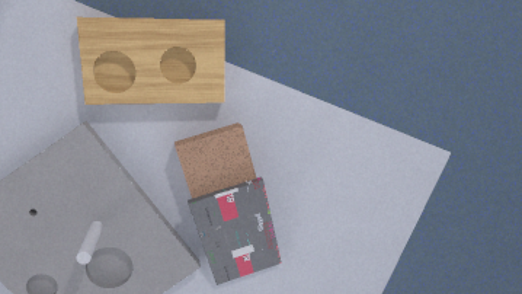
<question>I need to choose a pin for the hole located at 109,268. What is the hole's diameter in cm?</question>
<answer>Around 3.7 centimeters.</answer>
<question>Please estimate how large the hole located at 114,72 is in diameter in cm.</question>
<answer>Around 2.9 centimeters.</answer>
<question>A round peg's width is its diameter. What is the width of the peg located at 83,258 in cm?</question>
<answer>Around 0.9 centimeters.</answer>
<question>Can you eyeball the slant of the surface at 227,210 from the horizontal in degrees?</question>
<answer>Around 14 deg.</answer>
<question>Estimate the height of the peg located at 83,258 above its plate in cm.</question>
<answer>Around 5.2 centimeters.</answer>
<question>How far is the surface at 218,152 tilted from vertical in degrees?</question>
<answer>Around 90 deg.</answer>
